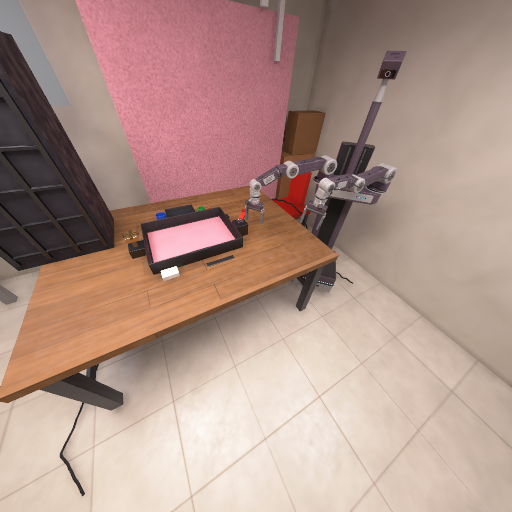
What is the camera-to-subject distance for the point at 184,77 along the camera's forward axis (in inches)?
52.94

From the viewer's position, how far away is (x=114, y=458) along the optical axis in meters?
1.062

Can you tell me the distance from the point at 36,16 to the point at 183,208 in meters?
1.333

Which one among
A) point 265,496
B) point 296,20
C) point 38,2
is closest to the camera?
point 265,496

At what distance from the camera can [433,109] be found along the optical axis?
1342mm

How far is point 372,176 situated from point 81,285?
178.2cm

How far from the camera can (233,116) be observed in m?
1.648

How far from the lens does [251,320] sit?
1702 mm

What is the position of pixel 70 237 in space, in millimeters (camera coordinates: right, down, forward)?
(-1058, -106, 1064)

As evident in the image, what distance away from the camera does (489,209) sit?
125.4cm

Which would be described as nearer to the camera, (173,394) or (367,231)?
(173,394)

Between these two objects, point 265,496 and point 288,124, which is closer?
point 265,496

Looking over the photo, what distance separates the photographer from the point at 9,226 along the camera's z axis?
92.1 cm

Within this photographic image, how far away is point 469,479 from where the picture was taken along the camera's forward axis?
1.075m

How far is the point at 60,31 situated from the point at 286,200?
209.1cm

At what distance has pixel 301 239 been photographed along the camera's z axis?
4.600 feet

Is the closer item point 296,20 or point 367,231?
point 296,20

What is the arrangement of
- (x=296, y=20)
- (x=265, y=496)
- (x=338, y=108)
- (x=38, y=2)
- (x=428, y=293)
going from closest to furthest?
(x=265, y=496), (x=38, y=2), (x=296, y=20), (x=428, y=293), (x=338, y=108)

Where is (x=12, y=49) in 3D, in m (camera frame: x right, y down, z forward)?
(-1.017, -0.862, 0.779)

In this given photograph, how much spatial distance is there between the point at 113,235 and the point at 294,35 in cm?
209.3

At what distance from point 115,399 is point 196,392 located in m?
0.484

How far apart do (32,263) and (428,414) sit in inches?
105.59

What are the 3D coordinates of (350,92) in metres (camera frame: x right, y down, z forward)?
(0.907, -1.570, 1.791)
